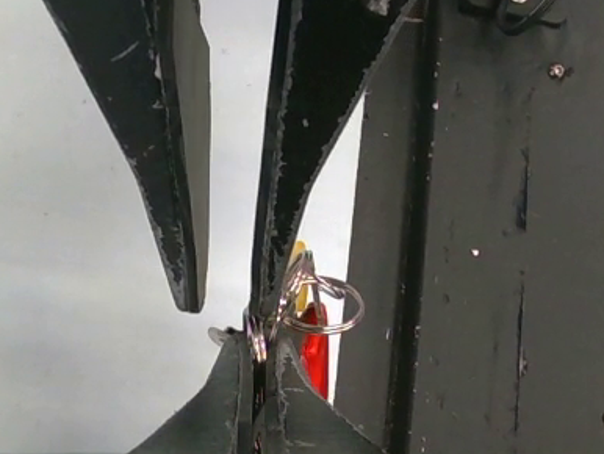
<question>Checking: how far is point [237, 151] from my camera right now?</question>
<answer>About 342 millimetres.</answer>
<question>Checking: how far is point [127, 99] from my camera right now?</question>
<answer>About 97 millimetres.</answer>
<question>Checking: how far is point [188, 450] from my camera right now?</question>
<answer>About 80 millimetres.</answer>
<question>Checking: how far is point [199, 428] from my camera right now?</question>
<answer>About 89 millimetres.</answer>
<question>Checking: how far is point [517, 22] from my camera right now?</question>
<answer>About 387 millimetres.</answer>
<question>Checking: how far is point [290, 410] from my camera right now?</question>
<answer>About 96 millimetres.</answer>
